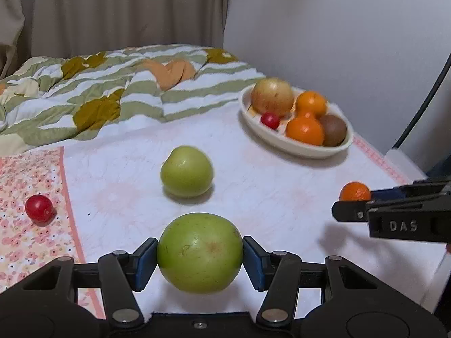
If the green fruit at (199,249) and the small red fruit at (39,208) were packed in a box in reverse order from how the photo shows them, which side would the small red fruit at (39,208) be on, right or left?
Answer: right
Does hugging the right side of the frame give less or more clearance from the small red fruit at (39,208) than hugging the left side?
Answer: more
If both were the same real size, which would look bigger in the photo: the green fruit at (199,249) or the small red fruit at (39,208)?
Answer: the green fruit
